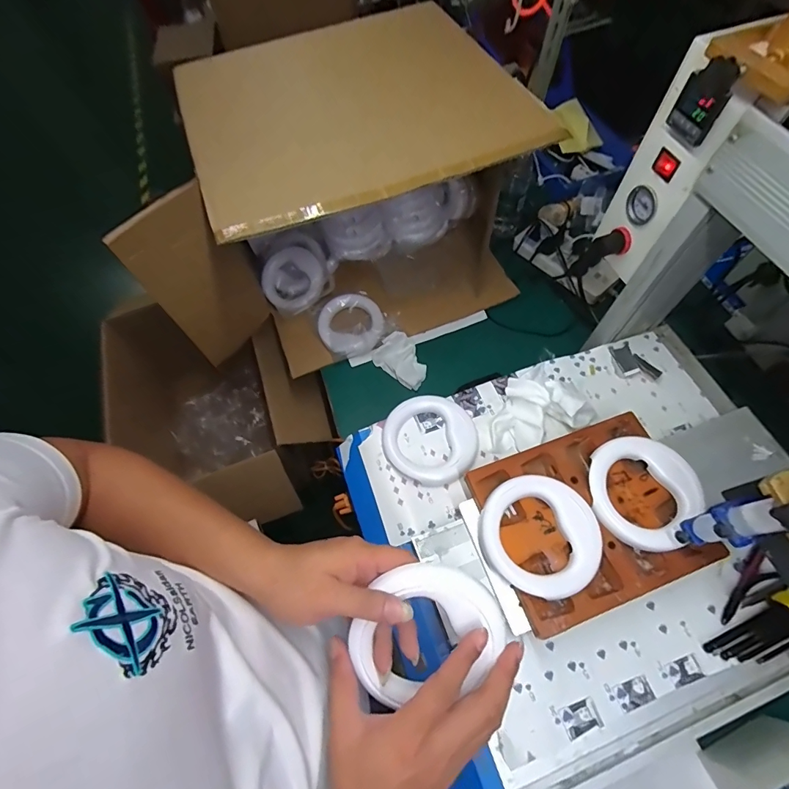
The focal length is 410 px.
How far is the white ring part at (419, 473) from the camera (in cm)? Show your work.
Opposite edges: (382, 441), (479, 441)
Actual span ≈ 13.8 cm
Span in the image = 479 − 382 = 97 px
Distance from the camera = focal length × actual span / span in the image = 410 × 13.8 / 97 = 58.3 cm
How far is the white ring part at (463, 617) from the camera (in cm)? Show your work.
Opposite edges: (347, 639), (509, 639)
Actual span ≈ 13.8 cm
Span in the image = 509 − 347 = 162 px
Distance from the camera = focal length × actual span / span in the image = 410 × 13.8 / 162 = 34.9 cm
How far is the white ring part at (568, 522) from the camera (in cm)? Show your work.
Opposite edges: (545, 476), (546, 600)
Actual span ≈ 14.3 cm
Span in the image = √((546 − 545)² + (600 − 476)²) = 124 px
Distance from the camera = focal length × actual span / span in the image = 410 × 14.3 / 124 = 47.3 cm
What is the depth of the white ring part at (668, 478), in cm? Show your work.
Opposite edges: (590, 494), (704, 494)
Actual span ≈ 13.5 cm
Span in the image = 704 − 590 = 114 px
Distance from the camera = focal length × actual span / span in the image = 410 × 13.5 / 114 = 48.6 cm
